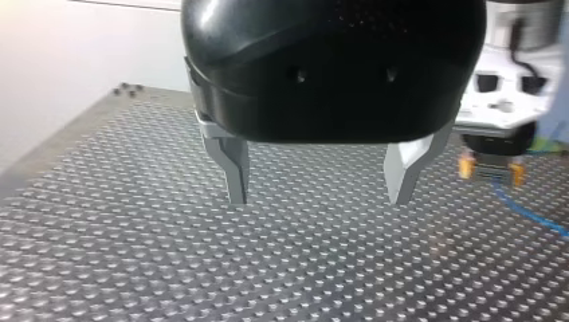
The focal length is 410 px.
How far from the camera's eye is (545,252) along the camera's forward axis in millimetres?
465

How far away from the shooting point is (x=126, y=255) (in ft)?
1.415

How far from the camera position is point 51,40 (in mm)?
1181

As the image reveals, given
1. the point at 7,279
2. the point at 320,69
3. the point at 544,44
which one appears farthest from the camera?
the point at 7,279

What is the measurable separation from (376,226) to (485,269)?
0.123 m

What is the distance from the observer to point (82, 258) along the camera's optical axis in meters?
0.426

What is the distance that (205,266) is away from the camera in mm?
425

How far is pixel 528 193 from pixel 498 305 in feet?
0.721

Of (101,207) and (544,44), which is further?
(101,207)

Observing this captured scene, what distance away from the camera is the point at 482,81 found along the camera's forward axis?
34.7 centimetres

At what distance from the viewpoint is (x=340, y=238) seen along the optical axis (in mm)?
469

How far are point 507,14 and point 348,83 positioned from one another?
32.5cm

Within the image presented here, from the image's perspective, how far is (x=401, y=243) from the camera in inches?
18.37

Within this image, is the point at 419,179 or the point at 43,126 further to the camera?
the point at 43,126

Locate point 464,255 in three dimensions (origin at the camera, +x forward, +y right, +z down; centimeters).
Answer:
(45.7, 19.6, 9.1)

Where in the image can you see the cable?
(530, 213)

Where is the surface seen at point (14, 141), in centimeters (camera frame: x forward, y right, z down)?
(149.6, -100.7, -11.8)

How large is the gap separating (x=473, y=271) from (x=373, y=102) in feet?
1.370
